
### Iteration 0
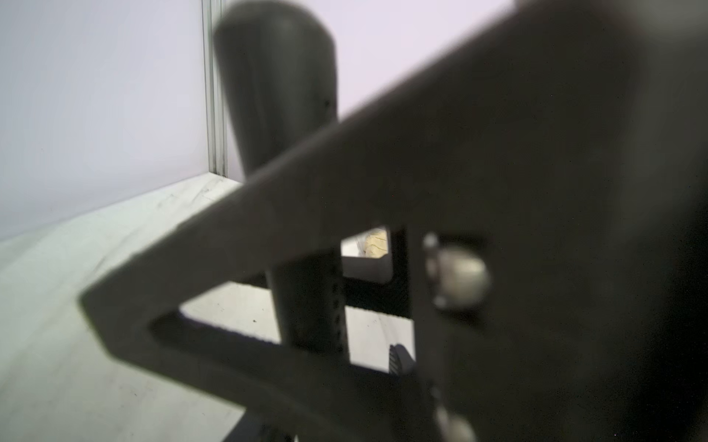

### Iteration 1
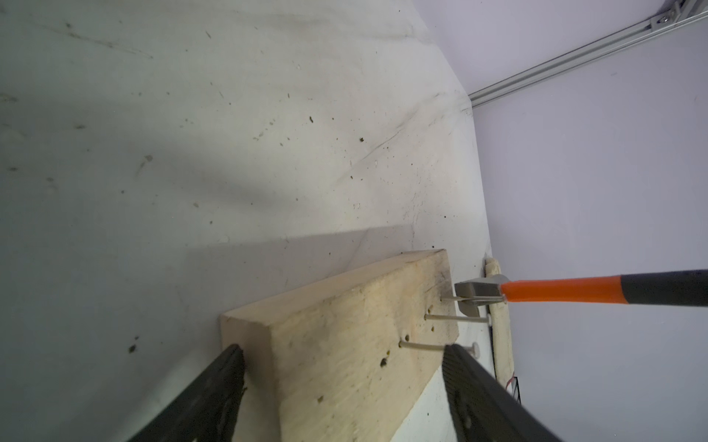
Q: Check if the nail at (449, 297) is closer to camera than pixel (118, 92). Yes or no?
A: no
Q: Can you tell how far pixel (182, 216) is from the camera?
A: 10.6 cm
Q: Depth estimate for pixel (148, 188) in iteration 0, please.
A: 49.1 cm
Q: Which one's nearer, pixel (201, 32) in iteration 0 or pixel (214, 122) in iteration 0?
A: pixel (201, 32) in iteration 0
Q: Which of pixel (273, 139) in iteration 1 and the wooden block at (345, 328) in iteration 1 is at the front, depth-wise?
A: the wooden block at (345, 328) in iteration 1
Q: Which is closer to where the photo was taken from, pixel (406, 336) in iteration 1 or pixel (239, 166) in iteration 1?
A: pixel (239, 166) in iteration 1
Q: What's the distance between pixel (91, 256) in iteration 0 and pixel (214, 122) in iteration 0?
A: 38.1 cm
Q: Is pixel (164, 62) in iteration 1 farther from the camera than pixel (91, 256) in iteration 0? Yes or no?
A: no
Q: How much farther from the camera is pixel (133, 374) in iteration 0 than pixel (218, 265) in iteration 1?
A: 9.4 cm
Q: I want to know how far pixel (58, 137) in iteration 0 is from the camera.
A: 34.2 cm
